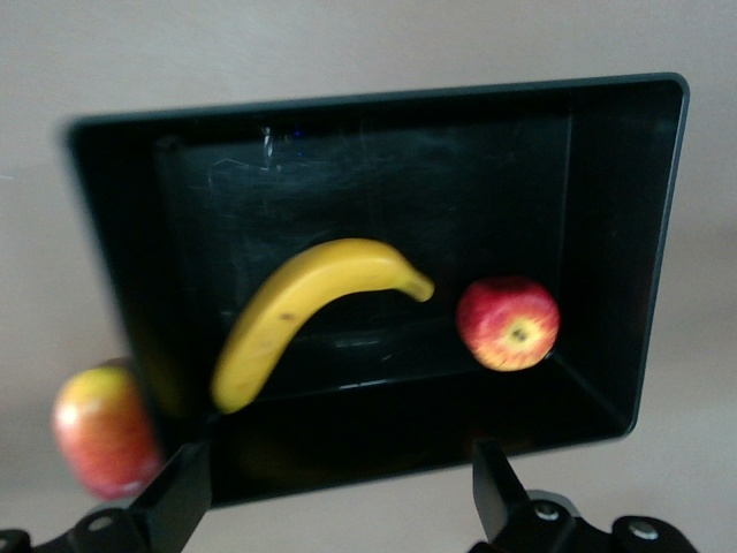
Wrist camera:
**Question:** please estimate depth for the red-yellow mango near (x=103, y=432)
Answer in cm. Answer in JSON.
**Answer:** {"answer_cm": 31.1}

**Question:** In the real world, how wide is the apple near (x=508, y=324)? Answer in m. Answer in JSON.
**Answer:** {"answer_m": 0.074}

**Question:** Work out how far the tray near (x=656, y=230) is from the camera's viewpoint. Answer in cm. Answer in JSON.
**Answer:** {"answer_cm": 27.5}

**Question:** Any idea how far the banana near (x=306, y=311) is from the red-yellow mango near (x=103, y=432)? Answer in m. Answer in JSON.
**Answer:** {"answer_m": 0.167}

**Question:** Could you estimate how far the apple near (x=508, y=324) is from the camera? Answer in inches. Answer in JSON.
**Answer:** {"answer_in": 12.3}

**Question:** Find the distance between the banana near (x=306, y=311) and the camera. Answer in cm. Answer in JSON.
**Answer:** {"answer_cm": 31.3}

